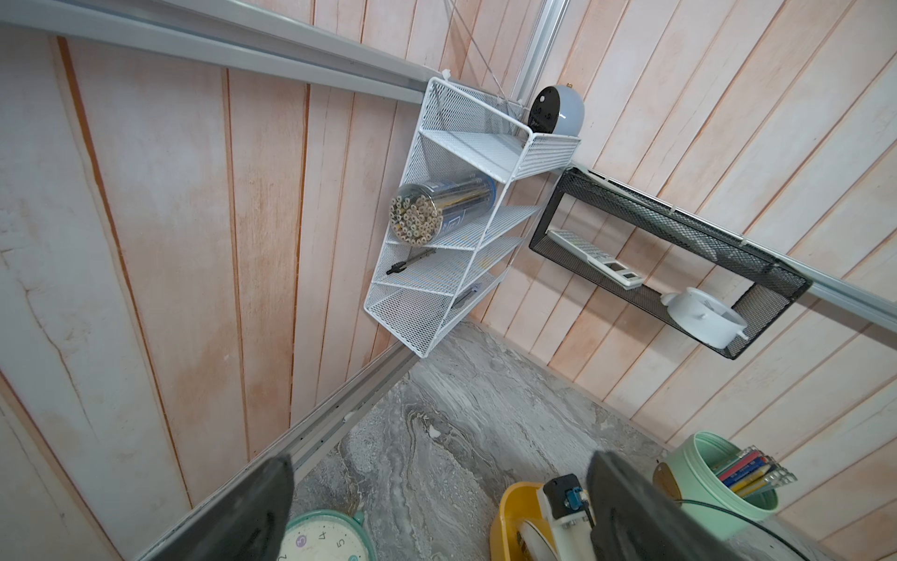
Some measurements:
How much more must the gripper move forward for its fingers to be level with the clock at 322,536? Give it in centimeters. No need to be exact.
12 centimeters
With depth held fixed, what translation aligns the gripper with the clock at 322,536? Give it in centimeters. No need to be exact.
13 centimeters to the left, 28 centimeters down
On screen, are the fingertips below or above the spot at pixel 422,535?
above
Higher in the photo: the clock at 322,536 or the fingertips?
the fingertips
